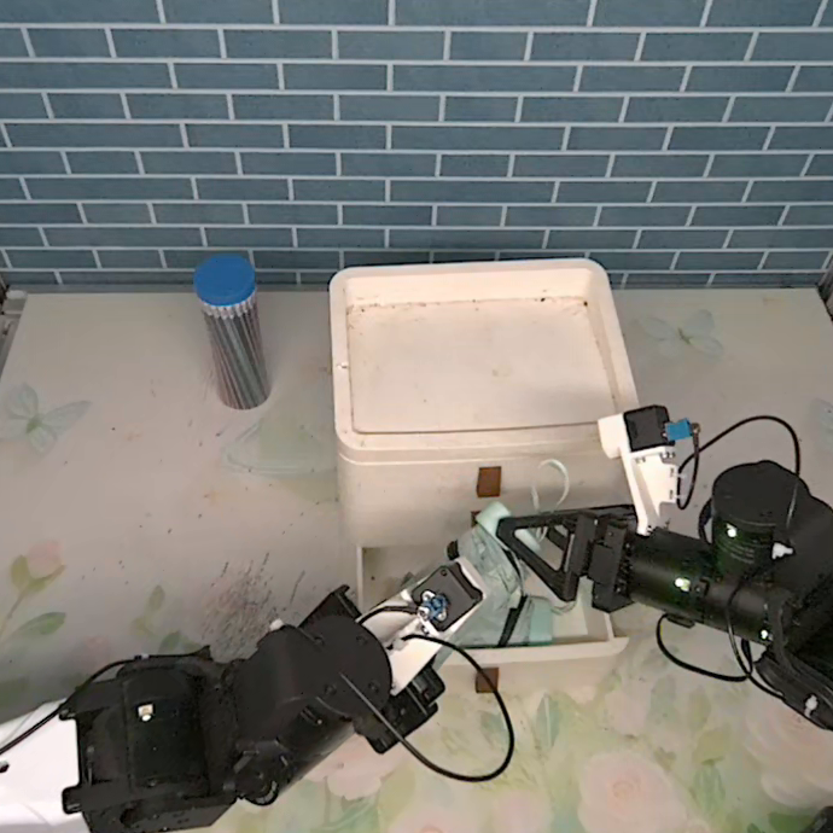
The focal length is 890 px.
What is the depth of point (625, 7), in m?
0.954
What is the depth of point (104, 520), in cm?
100.8
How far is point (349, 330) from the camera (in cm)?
86.0
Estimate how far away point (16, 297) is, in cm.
124.7
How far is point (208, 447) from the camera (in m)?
1.074
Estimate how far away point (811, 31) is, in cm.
98.3
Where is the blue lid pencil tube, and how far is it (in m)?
(225, 285), 0.961 m
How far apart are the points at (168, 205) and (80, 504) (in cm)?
39.8
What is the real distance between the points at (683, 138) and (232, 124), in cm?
55.0
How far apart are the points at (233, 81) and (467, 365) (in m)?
0.453
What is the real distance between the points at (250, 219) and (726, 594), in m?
0.802
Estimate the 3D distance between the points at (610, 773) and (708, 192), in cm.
71.4
